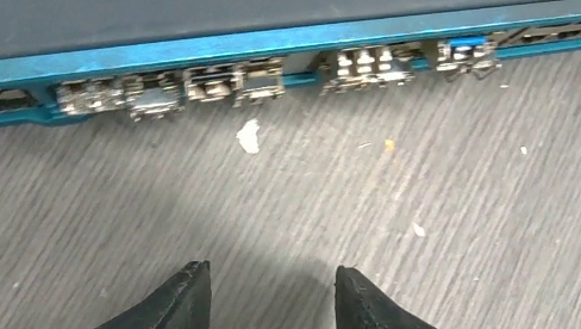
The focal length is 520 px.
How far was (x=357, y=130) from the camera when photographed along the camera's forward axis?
168 mm

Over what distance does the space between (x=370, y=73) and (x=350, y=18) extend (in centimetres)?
2.1

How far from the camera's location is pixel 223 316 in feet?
0.488

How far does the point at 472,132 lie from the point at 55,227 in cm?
13.6

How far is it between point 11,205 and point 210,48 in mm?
74

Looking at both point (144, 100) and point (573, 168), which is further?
point (573, 168)

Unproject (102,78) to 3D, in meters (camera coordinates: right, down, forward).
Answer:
(-0.042, -0.019, 0.116)

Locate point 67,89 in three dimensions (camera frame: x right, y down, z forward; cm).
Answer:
(-5.1, -1.7, 11.7)

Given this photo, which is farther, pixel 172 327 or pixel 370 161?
pixel 370 161

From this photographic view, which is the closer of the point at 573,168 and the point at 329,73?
the point at 329,73

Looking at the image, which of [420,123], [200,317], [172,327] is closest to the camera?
[172,327]

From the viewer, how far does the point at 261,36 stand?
120 mm

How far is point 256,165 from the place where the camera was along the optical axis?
0.159 metres

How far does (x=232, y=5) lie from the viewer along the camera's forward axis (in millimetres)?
120

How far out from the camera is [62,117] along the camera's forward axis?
14.0cm

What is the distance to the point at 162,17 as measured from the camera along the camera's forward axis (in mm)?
115

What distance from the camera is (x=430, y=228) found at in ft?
0.553

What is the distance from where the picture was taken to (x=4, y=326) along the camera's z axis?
13.5 cm

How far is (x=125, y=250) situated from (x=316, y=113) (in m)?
0.072

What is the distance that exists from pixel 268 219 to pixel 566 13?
0.099m

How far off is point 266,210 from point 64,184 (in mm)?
59

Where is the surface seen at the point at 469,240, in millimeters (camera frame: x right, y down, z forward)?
(60, 25, 171)

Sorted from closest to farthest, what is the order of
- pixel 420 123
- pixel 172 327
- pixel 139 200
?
pixel 172 327, pixel 139 200, pixel 420 123
